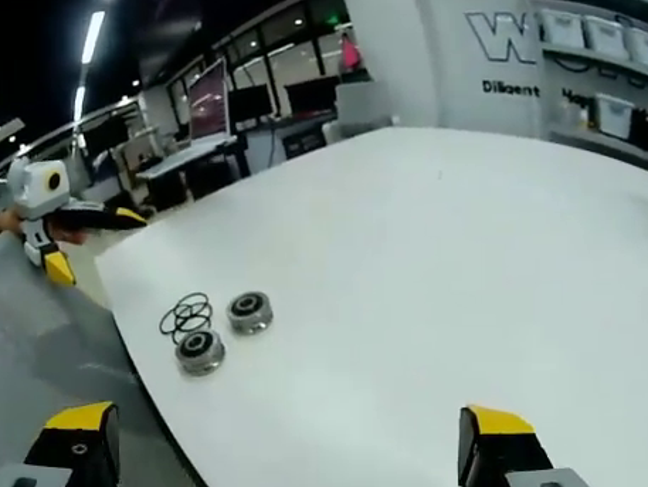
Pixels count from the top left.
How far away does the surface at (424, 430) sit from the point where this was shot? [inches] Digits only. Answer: 5.9
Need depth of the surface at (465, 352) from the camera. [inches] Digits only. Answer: 7.8
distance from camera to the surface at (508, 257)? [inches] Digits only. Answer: 11.3
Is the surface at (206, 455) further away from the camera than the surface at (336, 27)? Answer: No.
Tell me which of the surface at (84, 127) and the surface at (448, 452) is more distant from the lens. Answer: surface at (84, 127)
